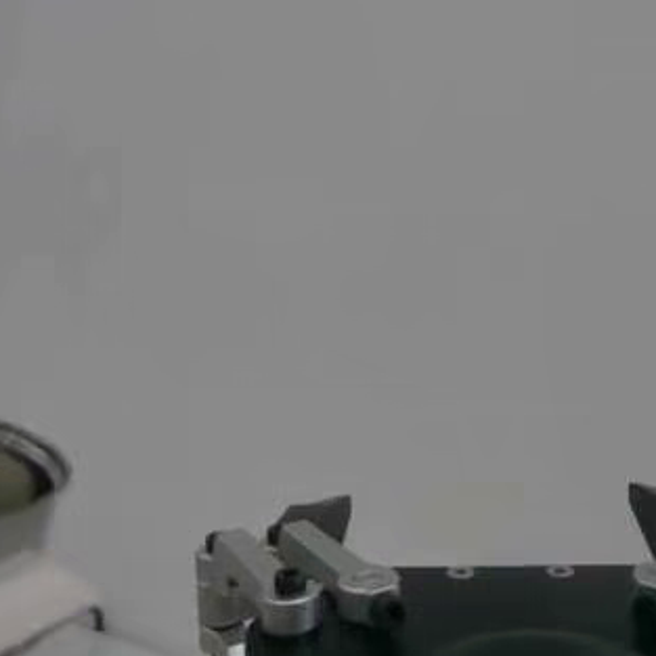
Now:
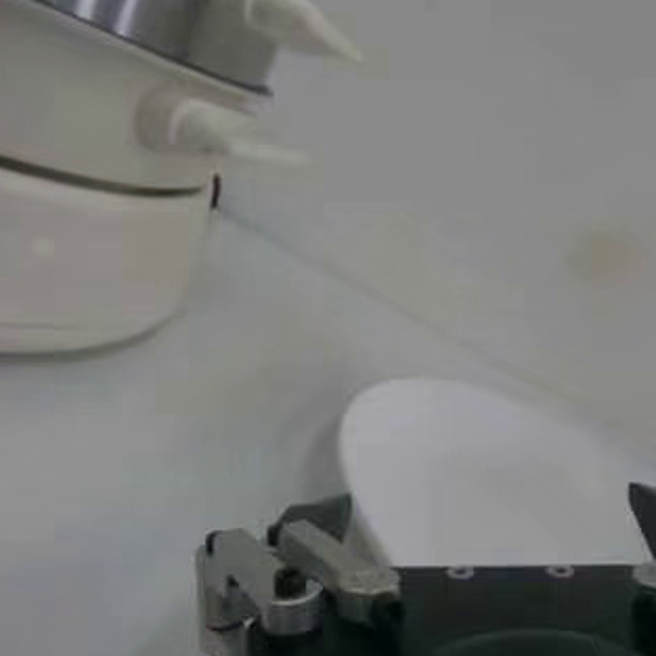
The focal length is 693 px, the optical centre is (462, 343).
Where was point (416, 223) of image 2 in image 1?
hidden
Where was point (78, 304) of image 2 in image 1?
out of view
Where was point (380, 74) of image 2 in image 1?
[251, 451]
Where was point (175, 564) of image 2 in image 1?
out of view
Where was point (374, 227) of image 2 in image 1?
hidden
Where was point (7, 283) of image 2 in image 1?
out of view
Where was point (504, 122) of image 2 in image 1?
[381, 476]
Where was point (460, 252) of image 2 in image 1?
hidden
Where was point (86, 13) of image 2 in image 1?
out of view
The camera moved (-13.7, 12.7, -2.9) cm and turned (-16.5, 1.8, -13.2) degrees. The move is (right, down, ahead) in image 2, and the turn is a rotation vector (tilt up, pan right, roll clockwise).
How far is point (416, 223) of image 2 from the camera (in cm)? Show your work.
In image 1: hidden, so can't triangulate
Depth by eye ≈ 67.8 cm
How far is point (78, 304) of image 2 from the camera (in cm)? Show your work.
In image 1: out of view, so can't triangulate
Depth by eye ≈ 30.9 cm
